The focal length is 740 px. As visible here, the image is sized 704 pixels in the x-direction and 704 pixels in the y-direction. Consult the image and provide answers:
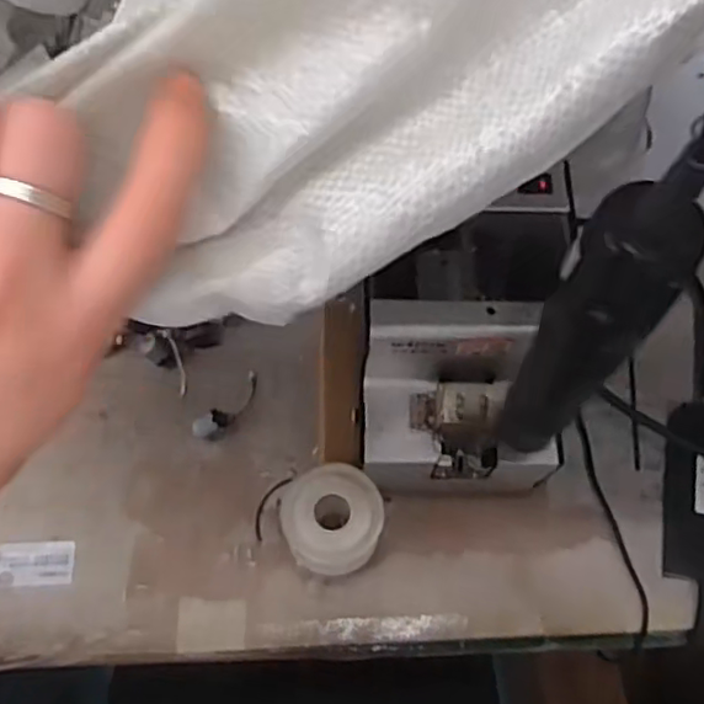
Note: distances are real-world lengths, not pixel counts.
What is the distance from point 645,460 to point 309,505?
0.259 metres

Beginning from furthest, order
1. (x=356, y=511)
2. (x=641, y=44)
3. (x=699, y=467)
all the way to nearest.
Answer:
(x=699, y=467), (x=356, y=511), (x=641, y=44)

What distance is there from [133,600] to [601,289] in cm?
37.6

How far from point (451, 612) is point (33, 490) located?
30.5 cm

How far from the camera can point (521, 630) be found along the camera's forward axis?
0.488m

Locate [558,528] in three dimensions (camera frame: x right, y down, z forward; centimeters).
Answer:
(14.6, 12.6, 52.5)

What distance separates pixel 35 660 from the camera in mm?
466

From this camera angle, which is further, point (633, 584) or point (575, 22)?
point (633, 584)

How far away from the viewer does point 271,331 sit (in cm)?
57.9

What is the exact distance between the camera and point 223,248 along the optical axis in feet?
0.764

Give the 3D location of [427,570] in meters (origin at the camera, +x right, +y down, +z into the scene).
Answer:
(0.052, 0.151, 0.505)

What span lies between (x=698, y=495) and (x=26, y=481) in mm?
468

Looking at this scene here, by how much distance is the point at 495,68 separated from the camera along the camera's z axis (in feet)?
0.728

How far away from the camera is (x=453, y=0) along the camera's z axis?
20.3 centimetres

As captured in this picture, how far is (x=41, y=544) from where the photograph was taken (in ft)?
1.643

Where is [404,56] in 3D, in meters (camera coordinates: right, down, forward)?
(0.014, -0.081, 0.209)

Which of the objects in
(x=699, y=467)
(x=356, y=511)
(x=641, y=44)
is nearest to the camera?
(x=641, y=44)

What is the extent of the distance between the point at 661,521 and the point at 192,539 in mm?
332

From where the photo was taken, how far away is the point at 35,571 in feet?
1.612

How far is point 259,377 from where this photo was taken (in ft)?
1.851

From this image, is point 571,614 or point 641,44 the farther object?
point 571,614

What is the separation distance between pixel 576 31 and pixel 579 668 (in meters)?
0.939

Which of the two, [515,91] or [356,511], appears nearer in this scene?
[515,91]
